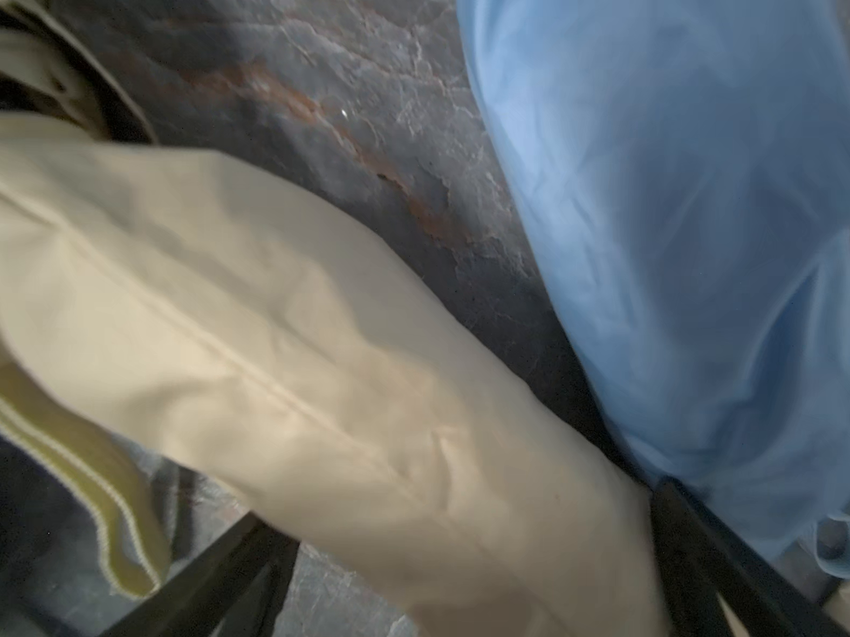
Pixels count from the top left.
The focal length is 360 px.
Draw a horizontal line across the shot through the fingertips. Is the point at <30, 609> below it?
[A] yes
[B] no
A
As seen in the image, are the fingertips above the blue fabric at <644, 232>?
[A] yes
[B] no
B
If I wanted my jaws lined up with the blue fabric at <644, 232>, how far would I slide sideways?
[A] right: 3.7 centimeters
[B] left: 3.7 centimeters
A
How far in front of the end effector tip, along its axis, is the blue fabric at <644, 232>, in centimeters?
1.3 centimeters.
